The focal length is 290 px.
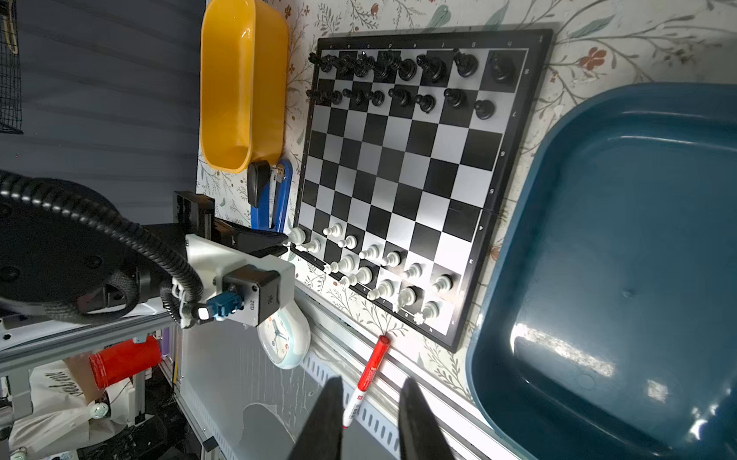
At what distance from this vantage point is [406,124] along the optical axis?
314 millimetres

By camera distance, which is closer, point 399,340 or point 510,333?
point 510,333

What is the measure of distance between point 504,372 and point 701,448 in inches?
4.98

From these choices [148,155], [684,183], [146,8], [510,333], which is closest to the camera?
[684,183]

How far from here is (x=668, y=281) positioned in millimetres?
207

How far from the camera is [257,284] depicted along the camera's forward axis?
196 mm

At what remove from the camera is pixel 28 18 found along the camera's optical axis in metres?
0.478

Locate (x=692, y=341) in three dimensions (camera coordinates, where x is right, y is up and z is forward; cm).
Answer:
(22.5, -7.3, 20.2)

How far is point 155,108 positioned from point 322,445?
2.573ft

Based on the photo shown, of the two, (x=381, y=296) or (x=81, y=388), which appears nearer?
(x=381, y=296)

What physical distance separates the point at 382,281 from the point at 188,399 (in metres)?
0.807

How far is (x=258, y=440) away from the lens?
0.594 metres

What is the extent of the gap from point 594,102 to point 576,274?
5.14 inches

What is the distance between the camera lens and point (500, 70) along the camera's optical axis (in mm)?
247

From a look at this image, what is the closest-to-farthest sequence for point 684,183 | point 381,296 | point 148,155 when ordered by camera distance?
1. point 684,183
2. point 381,296
3. point 148,155

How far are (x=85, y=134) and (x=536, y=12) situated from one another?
76.1cm

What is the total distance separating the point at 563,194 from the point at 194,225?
1.002 ft

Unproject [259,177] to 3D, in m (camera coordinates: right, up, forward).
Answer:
(-0.161, 0.073, 0.436)

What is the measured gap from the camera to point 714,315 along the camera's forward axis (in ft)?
0.636

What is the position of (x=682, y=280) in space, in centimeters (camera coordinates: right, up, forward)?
(21.9, -3.3, 20.2)

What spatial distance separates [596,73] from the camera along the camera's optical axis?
225 millimetres

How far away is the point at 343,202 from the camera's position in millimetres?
382
